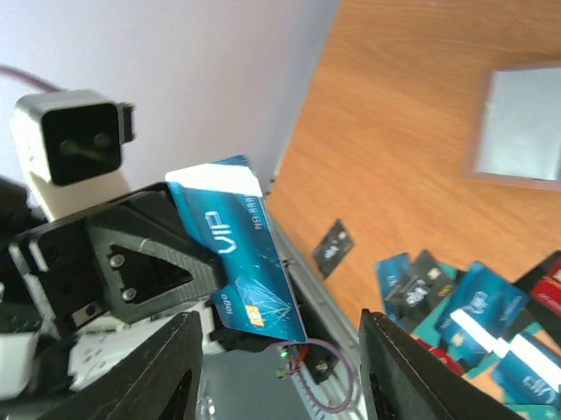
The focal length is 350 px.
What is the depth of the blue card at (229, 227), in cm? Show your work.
Physical span ≈ 8.3 cm
Endpoints: (205, 164), (273, 337)
Apparent span = √((273 − 205)² + (337 − 164)²) = 186 px
Distance = focal length × physical span ÷ apparent span = 350 × 8.3 ÷ 186 = 15.6 cm
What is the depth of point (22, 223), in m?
0.225
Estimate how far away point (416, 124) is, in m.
0.402
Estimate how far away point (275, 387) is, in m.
0.597
